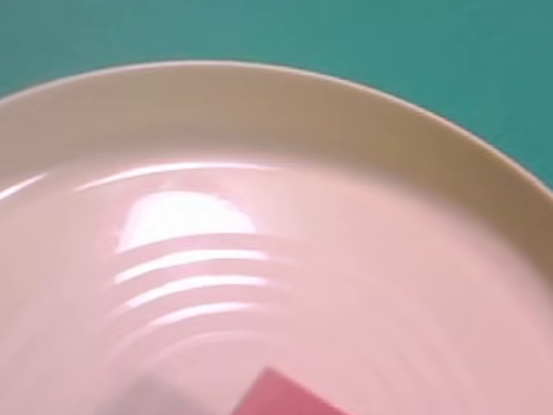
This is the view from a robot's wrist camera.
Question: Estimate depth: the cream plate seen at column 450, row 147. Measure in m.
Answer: 0.202 meters

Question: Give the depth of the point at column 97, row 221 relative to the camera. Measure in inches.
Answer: 7.5 inches

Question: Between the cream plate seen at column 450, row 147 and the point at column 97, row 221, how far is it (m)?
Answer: 0.085 meters

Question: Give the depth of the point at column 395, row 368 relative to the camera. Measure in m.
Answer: 0.180 meters

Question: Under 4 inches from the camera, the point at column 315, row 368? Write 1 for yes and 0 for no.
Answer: 0

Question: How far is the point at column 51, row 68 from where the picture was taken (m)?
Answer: 0.224 meters

